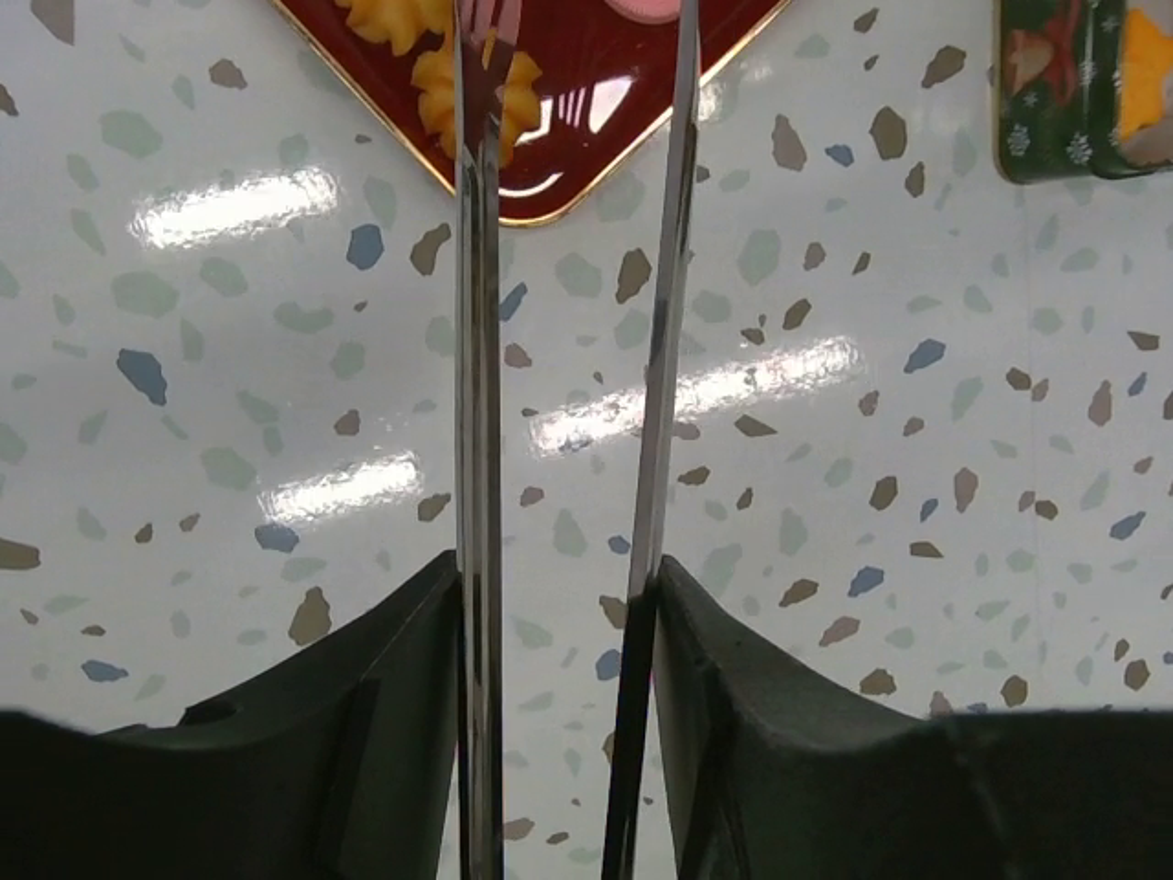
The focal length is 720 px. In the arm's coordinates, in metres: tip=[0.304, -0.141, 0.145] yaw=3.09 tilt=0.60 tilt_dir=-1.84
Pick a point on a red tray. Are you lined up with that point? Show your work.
Red tray: at (609, 65)
Going straight down, the gripper lands at: (523, 423)
Offset right in the image ≈ 0.031 m
Offset up in the image ≈ 0.125 m
Image right, in the arm's axes = (cos(yaw), sin(yaw)) = (cos(3.09), sin(3.09)) = (-0.999, 0.052)
Image up, in the arm's axes = (-sin(yaw), cos(yaw)) = (-0.052, -0.999)
Move = offset right × image right + offset up × image up = 0.031 × (-0.999, 0.052) + 0.125 × (-0.052, -0.999) = (-0.037, -0.123) m
Target = tip + move = (0.304, -0.141) + (-0.037, -0.123) = (0.267, -0.264) m
Length of the move = √((-0.037)² + (-0.123)²) = 0.128 m
Lined up (within 0.02 m)? 0.128 ≥ 0.02, so no
